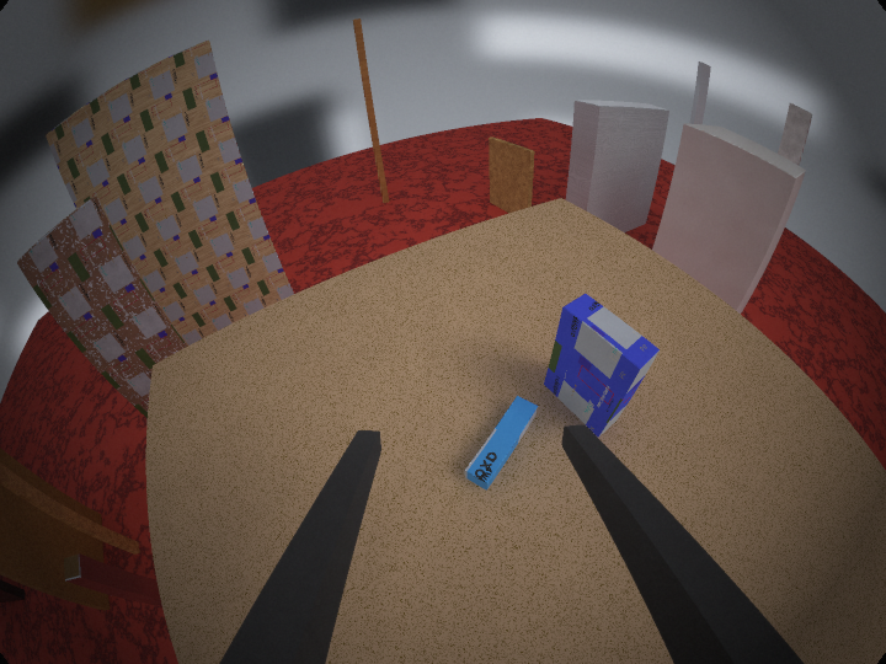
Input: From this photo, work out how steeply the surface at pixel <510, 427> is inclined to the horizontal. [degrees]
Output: 0
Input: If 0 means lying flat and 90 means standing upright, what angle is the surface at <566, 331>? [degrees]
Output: 90
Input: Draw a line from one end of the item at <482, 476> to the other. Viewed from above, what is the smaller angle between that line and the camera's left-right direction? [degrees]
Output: 54
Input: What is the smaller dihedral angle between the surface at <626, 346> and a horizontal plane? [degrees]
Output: 1
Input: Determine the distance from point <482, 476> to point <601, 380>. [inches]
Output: 5
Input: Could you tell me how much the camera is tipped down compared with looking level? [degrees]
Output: 46
